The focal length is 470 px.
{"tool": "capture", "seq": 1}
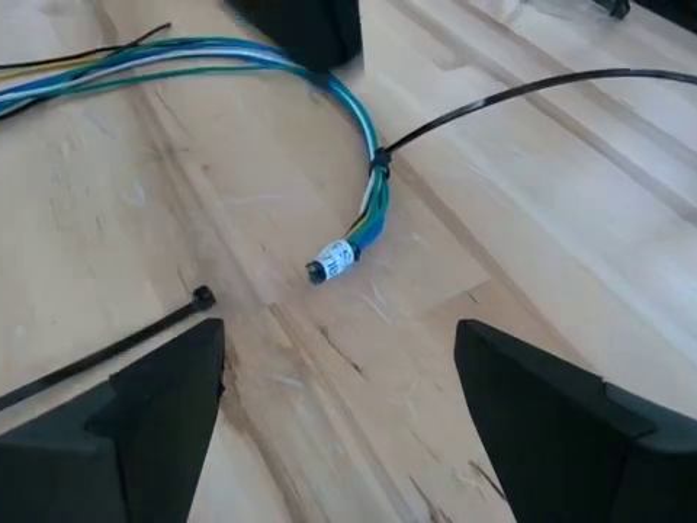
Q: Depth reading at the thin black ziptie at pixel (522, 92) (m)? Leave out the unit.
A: 0.307
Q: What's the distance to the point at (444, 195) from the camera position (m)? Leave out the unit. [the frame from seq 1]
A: 0.239
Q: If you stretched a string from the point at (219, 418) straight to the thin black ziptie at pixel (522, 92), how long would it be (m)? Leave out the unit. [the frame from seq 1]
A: 0.269
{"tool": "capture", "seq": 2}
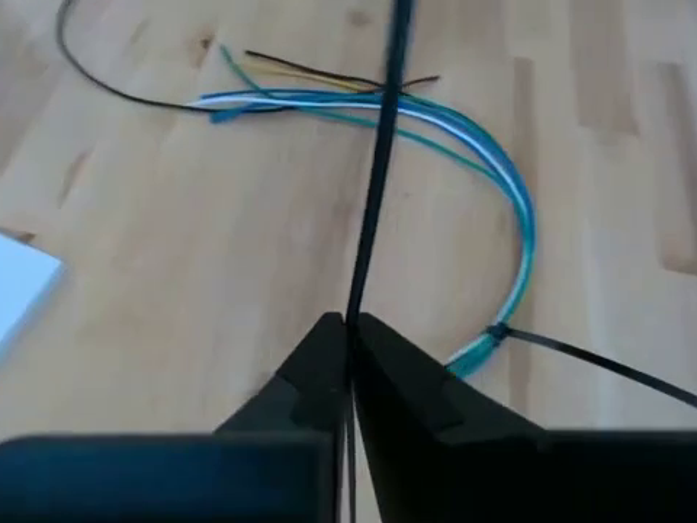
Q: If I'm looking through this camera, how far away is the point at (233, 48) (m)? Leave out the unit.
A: 0.330
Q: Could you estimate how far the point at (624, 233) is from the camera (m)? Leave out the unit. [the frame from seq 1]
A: 0.241
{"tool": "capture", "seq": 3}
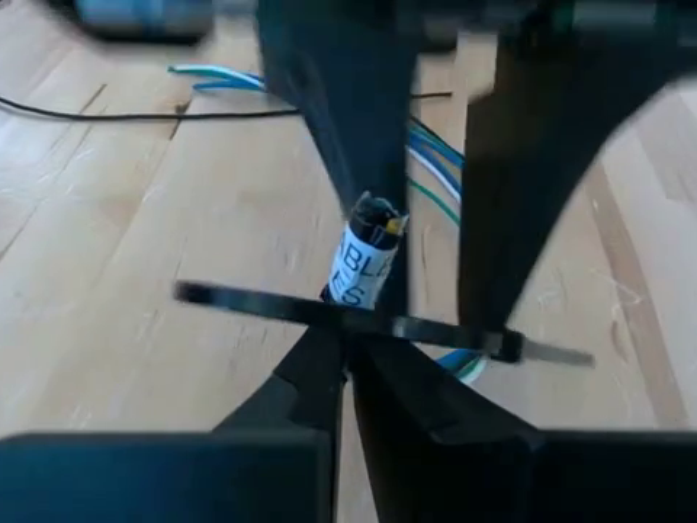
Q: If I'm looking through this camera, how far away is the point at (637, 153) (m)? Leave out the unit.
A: 0.289
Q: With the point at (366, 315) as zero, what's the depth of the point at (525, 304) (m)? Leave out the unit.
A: 0.115
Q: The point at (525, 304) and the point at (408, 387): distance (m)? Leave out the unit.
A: 0.153
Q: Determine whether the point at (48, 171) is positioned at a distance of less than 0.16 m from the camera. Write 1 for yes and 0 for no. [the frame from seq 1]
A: 0
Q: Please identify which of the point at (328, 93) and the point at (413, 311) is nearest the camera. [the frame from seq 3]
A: point at (328, 93)
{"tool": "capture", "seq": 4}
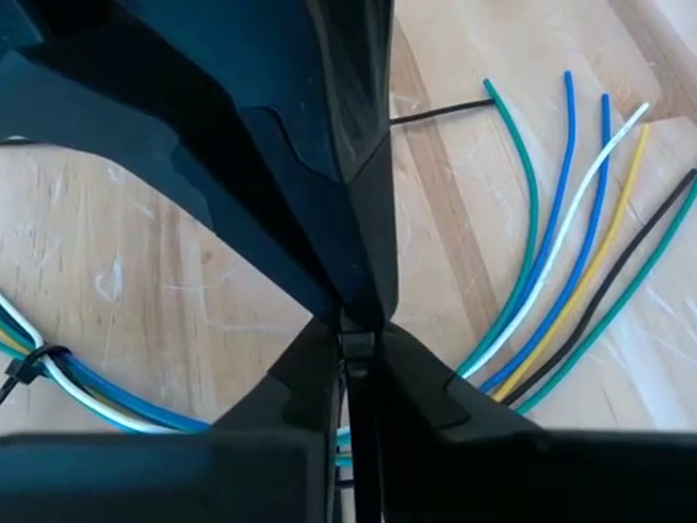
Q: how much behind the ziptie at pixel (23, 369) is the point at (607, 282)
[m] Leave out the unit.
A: 0.023
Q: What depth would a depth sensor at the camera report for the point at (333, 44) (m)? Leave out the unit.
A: 0.065
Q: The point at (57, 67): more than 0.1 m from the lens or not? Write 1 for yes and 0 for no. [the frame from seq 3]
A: 1
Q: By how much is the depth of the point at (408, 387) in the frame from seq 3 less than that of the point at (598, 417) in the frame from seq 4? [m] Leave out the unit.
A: 0.081
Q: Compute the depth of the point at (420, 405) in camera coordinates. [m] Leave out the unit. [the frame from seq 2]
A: 0.066
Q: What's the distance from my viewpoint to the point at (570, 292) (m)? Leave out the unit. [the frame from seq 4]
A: 0.169
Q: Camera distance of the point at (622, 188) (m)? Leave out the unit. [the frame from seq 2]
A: 0.316
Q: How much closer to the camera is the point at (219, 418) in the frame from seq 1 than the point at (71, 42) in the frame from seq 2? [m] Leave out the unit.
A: 0.159
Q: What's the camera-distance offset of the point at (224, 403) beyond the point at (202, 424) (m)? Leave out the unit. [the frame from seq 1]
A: 0.078
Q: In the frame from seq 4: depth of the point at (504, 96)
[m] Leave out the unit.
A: 0.205
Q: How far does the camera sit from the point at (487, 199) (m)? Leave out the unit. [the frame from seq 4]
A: 0.184
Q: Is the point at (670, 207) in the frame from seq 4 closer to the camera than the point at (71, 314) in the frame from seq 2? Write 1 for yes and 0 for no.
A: 1
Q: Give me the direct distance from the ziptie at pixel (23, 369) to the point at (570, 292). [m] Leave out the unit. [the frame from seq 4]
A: 0.189
